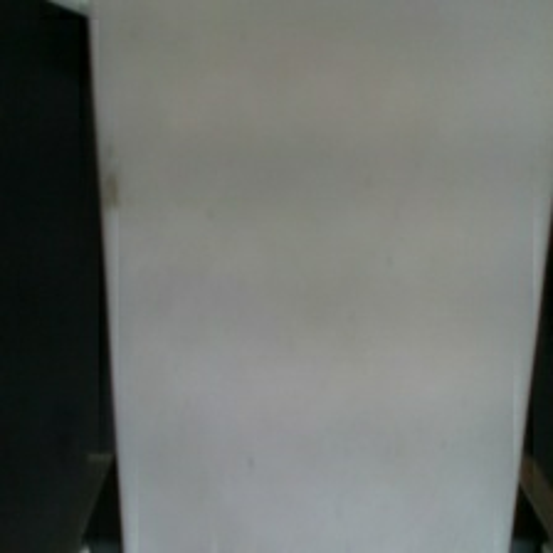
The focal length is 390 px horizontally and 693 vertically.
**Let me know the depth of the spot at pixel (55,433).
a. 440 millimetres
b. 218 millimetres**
b.

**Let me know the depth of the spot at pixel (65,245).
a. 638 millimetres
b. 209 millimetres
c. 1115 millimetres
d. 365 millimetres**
b.

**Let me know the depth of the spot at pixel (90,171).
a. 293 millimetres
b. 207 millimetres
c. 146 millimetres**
b.

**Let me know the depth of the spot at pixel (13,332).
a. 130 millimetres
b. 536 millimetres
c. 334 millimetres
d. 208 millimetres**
d.

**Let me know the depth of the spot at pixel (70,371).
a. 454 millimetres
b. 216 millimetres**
b.

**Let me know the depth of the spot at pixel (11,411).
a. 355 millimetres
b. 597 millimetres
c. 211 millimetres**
c.

